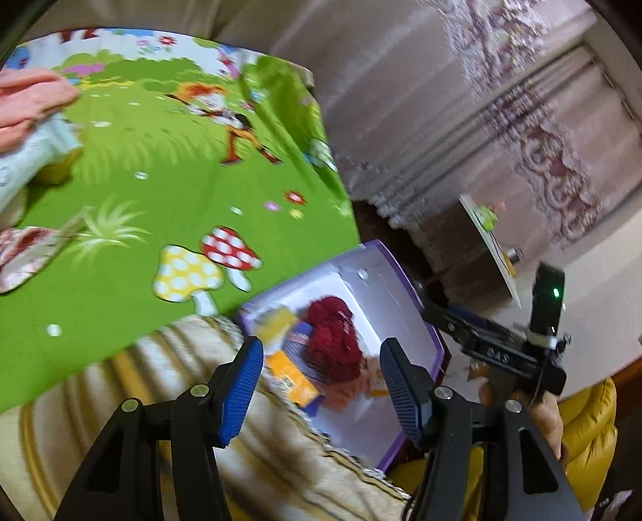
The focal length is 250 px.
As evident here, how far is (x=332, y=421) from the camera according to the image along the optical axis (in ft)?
1.05

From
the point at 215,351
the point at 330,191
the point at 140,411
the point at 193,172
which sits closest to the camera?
the point at 140,411

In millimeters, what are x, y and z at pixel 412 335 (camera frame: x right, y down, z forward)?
(172, 139, 441)

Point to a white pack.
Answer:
(23, 163)

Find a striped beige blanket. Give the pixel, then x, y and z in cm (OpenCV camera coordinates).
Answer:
(242,444), at (-4.2, 9.6, 10.4)

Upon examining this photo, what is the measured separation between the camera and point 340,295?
18.82 inches

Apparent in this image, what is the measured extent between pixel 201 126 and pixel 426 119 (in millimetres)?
949

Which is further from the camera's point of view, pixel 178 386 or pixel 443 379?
pixel 443 379

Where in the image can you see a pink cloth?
(27, 101)

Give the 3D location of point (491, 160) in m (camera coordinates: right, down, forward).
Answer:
(1.117, -0.676, 1.312)

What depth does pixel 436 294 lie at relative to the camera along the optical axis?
1.82 metres

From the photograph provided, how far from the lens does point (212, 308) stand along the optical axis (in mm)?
206

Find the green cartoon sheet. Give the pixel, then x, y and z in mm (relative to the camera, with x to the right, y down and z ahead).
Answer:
[159,163], at (-185, -115, 235)

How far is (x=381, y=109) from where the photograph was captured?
30.76 inches

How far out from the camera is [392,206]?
1795mm

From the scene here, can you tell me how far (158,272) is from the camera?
0.19 m

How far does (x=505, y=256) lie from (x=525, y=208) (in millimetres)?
389

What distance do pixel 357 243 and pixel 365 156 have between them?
78.0 cm

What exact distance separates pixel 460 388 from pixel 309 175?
1.41m

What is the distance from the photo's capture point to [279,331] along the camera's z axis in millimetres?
235

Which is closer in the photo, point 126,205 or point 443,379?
point 126,205
